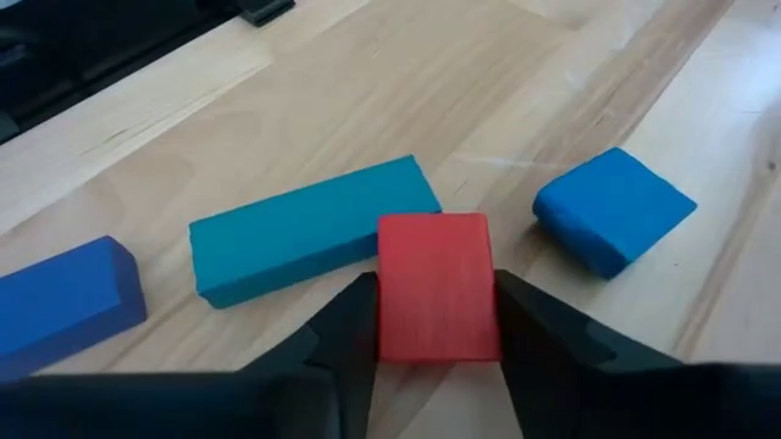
Would the small red rectangular block @ [436, 287] have to shift left in the image to move horizontally toward the dark blue bar @ [61, 299]?
yes
To reach the dark blue bar @ [61, 299] starting at the stubby blue block @ [613, 207], which would be the wrong way to move in the image, left or right?
right
After mirroring the image horizontally, which of the two has the larger x coordinate, the long teal bar @ [311, 242] or the small red rectangular block @ [436, 287]?
the long teal bar
Scanning the photo from top to bottom, do you reach the dark blue bar @ [61, 299] before the stubby blue block @ [613, 207]?
no
